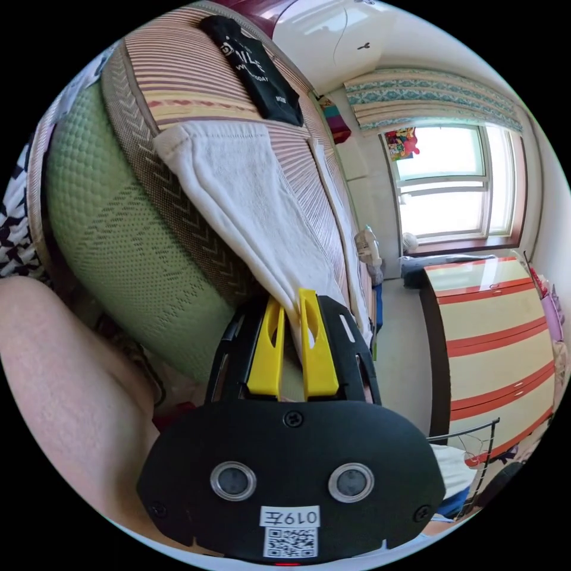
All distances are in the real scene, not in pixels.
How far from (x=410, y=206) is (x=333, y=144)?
1340 millimetres

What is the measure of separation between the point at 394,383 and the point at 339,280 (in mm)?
1754

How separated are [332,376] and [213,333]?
12.6 centimetres

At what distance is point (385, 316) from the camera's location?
2.02 m

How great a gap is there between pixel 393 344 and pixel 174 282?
2.23 m

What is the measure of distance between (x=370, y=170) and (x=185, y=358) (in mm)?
2023

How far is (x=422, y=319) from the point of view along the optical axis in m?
1.69

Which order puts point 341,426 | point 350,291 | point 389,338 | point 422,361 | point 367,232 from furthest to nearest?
point 389,338 > point 422,361 > point 367,232 > point 350,291 > point 341,426

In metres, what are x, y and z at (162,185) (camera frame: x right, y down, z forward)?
(-0.088, -0.074, 0.083)

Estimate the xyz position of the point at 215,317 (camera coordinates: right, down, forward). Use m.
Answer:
(-0.069, 0.026, 0.149)

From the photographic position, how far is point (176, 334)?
132mm

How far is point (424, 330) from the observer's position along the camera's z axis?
1601 millimetres

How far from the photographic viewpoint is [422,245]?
1.90 meters

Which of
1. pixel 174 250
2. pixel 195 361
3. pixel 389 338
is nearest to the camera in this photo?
pixel 174 250

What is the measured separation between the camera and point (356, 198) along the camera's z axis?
63.40 inches

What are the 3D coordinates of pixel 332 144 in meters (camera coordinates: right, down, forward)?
(0.373, -1.233, 1.065)

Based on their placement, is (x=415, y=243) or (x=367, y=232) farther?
(x=415, y=243)

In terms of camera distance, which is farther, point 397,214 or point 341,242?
point 397,214

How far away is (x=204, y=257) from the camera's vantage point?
12.5 cm

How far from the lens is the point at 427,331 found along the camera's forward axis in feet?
5.08

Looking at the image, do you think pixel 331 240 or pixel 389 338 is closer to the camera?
pixel 331 240

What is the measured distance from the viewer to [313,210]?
35.8 centimetres

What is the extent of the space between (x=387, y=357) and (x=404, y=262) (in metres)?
1.16
